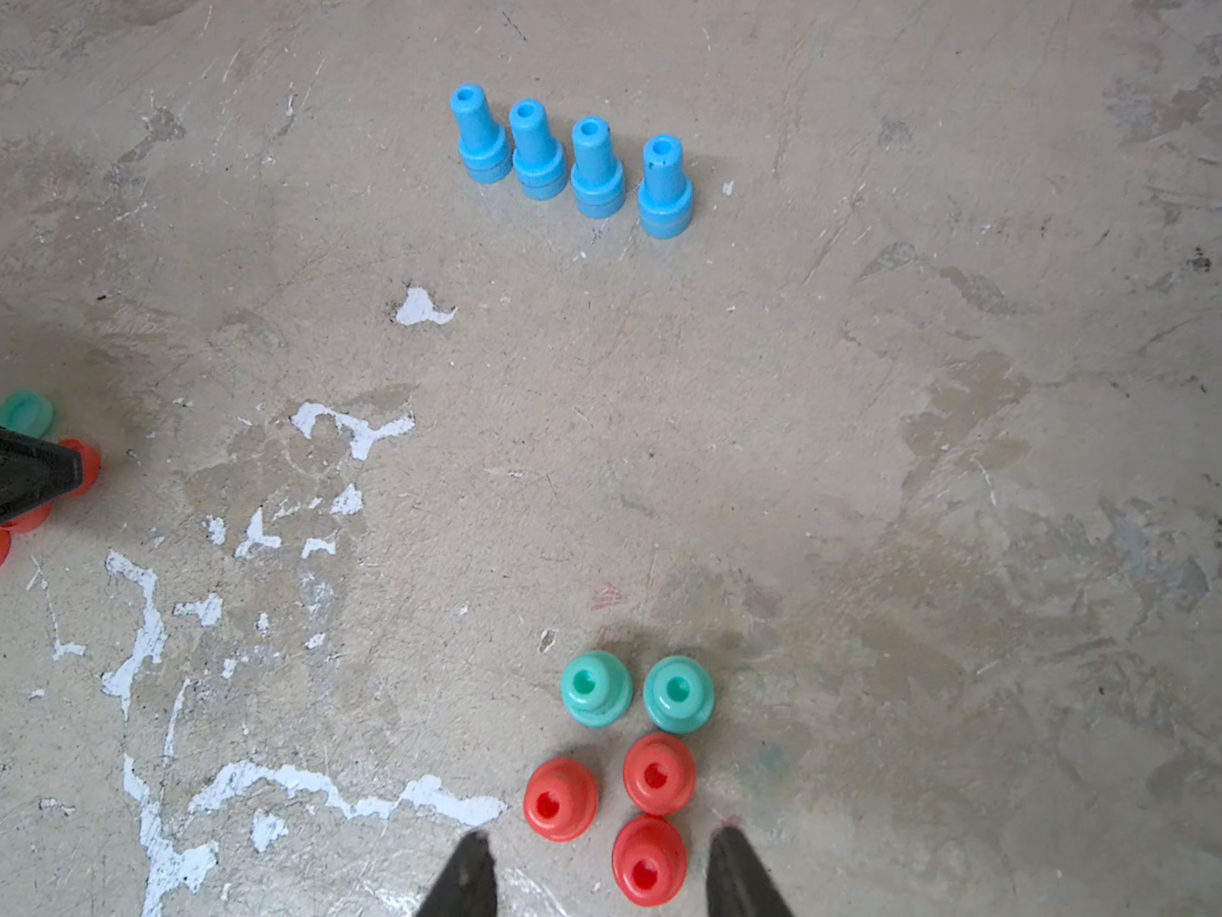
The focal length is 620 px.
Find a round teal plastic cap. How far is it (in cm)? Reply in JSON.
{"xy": [676, 688], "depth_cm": 21.1}
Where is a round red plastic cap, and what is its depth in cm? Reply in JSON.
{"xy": [560, 787], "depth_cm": 20.1}
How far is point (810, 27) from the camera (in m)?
0.337
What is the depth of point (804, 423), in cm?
26.7
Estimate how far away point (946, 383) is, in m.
0.265
